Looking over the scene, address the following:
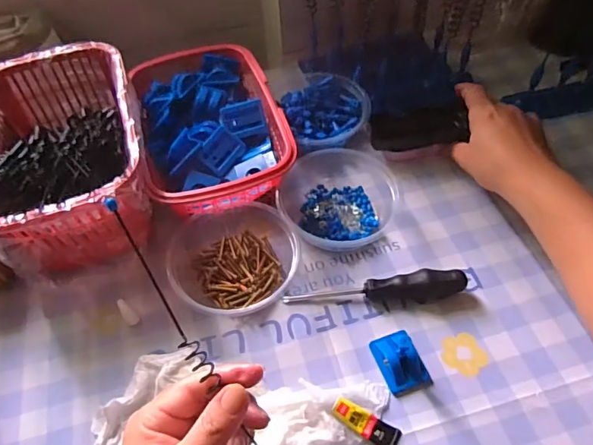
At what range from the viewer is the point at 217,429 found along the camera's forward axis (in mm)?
250

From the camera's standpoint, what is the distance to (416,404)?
1.201ft

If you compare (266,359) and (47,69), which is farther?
(47,69)

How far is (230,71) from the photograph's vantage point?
52.8 cm

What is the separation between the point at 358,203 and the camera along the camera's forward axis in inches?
18.55

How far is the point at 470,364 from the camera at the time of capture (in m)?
0.38

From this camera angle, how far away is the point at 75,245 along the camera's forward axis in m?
0.41

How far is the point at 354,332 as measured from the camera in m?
0.40

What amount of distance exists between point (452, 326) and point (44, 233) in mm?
359

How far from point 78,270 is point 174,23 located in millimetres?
431

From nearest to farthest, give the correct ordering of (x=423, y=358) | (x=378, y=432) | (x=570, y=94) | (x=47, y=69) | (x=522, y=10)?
(x=378, y=432) < (x=423, y=358) < (x=47, y=69) < (x=570, y=94) < (x=522, y=10)

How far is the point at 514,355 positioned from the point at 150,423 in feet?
0.95

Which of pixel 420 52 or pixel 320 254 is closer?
pixel 320 254

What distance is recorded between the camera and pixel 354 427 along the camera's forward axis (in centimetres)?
34.7

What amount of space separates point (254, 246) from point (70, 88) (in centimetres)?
28.3

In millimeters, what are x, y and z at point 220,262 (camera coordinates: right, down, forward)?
(-72, 38, 428)

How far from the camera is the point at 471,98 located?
1.514ft

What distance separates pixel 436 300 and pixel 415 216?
9.2 centimetres

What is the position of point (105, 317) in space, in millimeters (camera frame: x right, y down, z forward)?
(-175, 87, 413)

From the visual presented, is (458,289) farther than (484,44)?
No

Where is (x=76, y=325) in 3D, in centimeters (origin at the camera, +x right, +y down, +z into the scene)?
(-20.0, 9.4, 40.9)

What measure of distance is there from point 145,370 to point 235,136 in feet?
0.80

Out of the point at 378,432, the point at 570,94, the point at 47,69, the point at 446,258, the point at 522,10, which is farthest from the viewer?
the point at 522,10
